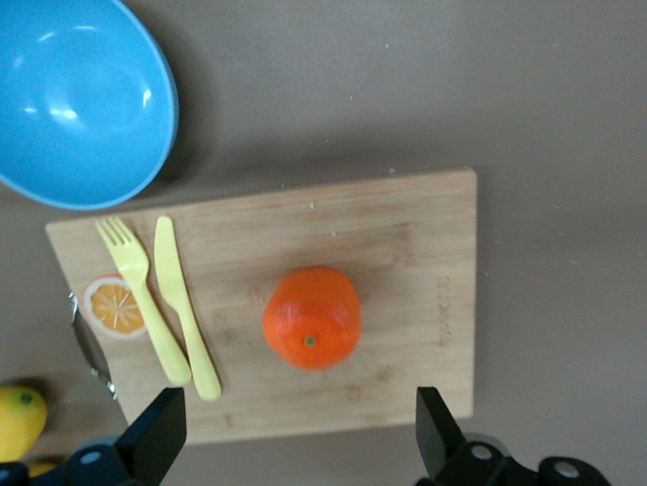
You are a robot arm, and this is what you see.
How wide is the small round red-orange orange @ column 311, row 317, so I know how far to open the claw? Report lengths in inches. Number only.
2.8
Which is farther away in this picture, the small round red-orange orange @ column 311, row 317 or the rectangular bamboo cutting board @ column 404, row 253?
rectangular bamboo cutting board
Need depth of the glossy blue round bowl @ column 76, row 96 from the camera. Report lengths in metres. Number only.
0.266
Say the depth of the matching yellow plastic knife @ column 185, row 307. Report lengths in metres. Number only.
0.322
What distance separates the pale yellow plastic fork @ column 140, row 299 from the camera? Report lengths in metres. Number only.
0.315
